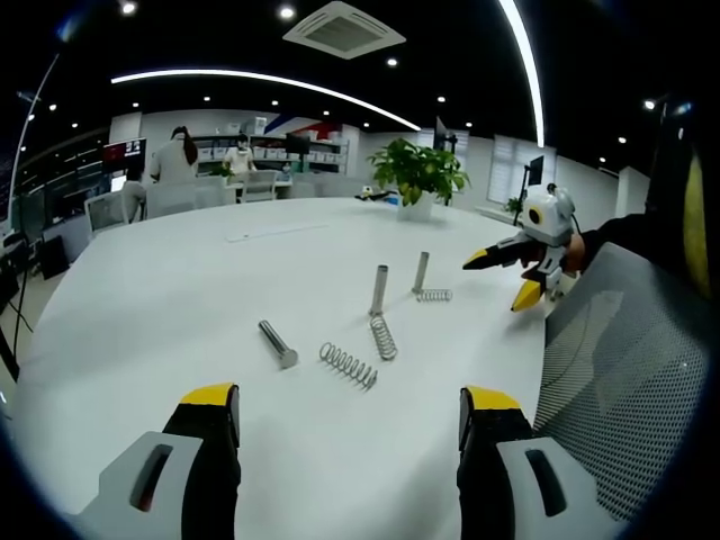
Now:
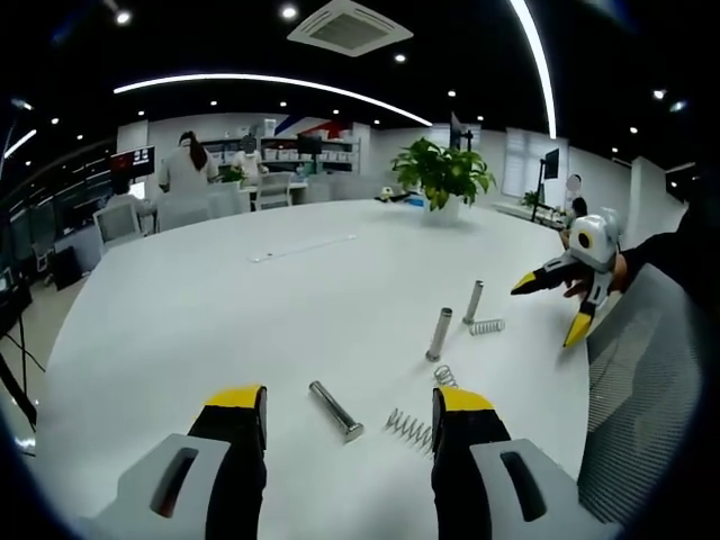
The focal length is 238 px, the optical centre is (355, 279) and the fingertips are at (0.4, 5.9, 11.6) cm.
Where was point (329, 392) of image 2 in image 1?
[273, 329]
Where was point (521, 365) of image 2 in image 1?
[465, 327]
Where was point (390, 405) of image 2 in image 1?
[324, 341]
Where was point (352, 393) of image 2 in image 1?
[295, 333]
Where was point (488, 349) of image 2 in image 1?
[434, 313]
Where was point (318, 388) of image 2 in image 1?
[266, 325]
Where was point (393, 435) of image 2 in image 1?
[325, 367]
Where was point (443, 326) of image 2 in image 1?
[381, 282]
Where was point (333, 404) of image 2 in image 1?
[275, 337]
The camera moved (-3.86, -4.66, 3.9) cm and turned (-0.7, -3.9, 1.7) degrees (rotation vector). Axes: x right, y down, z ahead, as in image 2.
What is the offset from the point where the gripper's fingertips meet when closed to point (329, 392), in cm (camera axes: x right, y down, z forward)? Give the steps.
Match in image 1: (273, 329)
Lens distortion: too large to triangulate
Depth ≈ 17.8 cm
Right of the camera ≈ -2.1 cm
Down from the camera ≈ 9.2 cm
Offset = (right, down, depth) - fingertips = (-2.1, 9.2, 17.8) - (0.4, 5.9, 11.6) = (-2.5, 3.3, 6.2) cm
Would closing now pinch that exact spot? no
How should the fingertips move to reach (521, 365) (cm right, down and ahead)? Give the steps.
Match in image 1: (465, 327)
Lens distortion: too large to triangulate
Depth ≈ 21.0 cm
Right of the camera ≈ 19.0 cm
Down from the camera ≈ 9.8 cm
Offset = (right, down, depth) - fingertips = (19.0, 9.8, 21.0) - (0.4, 5.9, 11.6) = (18.6, 3.9, 9.4) cm
Would closing now pinch that exact spot? no
